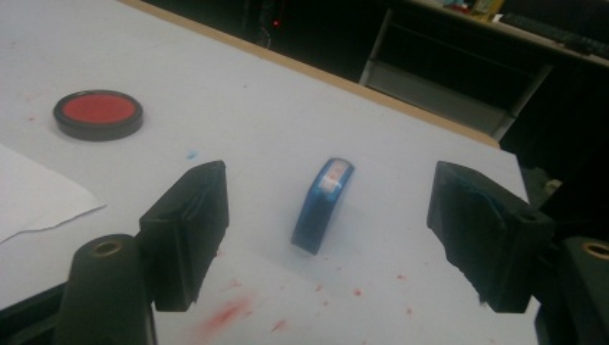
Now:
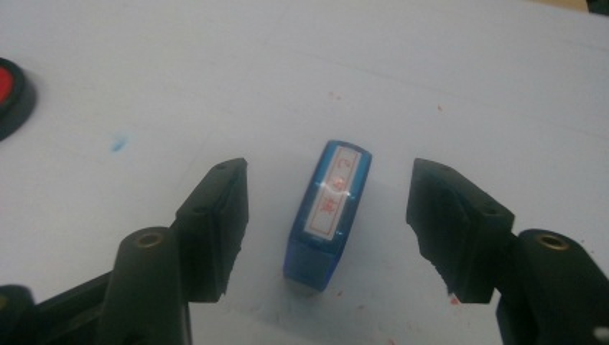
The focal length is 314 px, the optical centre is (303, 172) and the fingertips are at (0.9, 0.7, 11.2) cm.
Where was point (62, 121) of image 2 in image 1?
[157, 137]
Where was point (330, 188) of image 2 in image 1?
[328, 179]
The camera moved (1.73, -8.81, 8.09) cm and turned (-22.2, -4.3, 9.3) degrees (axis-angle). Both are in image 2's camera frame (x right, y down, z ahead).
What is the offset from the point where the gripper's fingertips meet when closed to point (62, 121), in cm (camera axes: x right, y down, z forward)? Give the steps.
In image 1: (157, 137)
Lens distortion: small
Corrected for the turn = (157, 137) rotated by (22.2, 4.3, -9.3) degrees = (156, 31)
Disparity in x = 156 - 62 = 94 px
Pixels from centre = 156 - 303 = -147 px
Depth = (focal length * move right - pixels from centre * move ahead) / disparity = (314 * 1.73 - (-147) * 8.09) / 94 = (543.22 - (-1189.23)) / 94 = 1732.45 / 94 = 18.4 cm
Right of the camera ~ -14.3 cm
Down from the camera ~ -3.0 cm
From the fingertips = (right, down, depth) - fingertips = (-14.3, -3.0, 18.4) - (0.9, 0.7, 11.2) = (-15.2, -3.7, 7.2) cm
Between the fingers? no
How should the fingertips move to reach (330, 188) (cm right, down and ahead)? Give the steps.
In image 1: (328, 179)
Lens distortion: small
Corrected for the turn = (328, 179) rotated by (22.2, 4.3, -9.3) degrees = (345, 45)
Disparity in y = 45 - 188 = -143 px
Pixels from centre = 45 - 172 = -127 px
Depth = (focal length * move down - pixels from centre * move ahead) / disparity = (314 * (-8.81) - (-127) * 8.09) / (-143) = (-2766.34 - (-1027.43)) / (-143) = -1738.91 / (-143) = 12.2 cm
Right of the camera = (x - centre x) * depth / focal length = (330 - 303) * 12.2 / 314 = 1.0 cm
Down from the camera = (y - centre y) * depth / focal length = (188 - 172) * 12.2 / 314 = 0.6 cm
From the fingertips = (right, down, depth) - fingertips = (1.0, 0.6, 12.2) - (0.9, 0.7, 11.2) = (0.1, -0.1, 1.0) cm
Between the fingers? maybe
